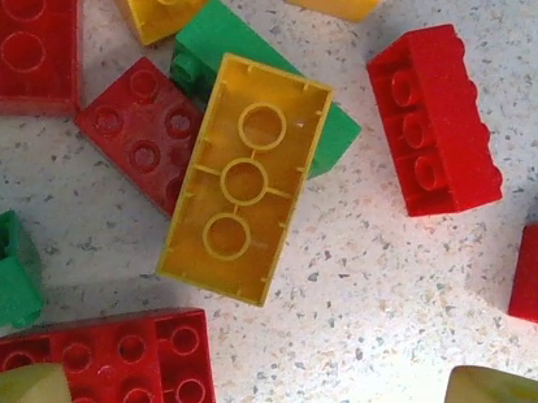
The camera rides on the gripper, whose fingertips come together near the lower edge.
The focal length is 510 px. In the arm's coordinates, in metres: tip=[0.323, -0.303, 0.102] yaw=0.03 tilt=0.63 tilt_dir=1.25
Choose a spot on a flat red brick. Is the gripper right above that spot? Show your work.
Flat red brick: at (108, 369)
Going straight down, the gripper lands at: (203, 339)
Gap right in the picture ~ -0.029 m
Gap up in the picture ~ -0.008 m
Picture right, in the arm's axes = (cos(yaw), sin(yaw)) = (cos(0.03), sin(0.03)) = (1.000, 0.030)
Picture up, in the arm's axes = (-sin(yaw), cos(yaw)) = (-0.030, 1.000)
Move = gap right * picture right + gap up * picture up = -0.029 * (1.000, 0.030) + (-0.008) * (-0.030, 1.000) = (-0.029, -0.009) m
Goal = tip + move = (0.323, -0.303) + (-0.029, -0.009) = (0.294, -0.312) m
Distance to move = sqrt((-0.029)**2 + (-0.009)**2) = 0.030 m
Lined up (within 0.02 m)? 0.030 >= 0.02, so no
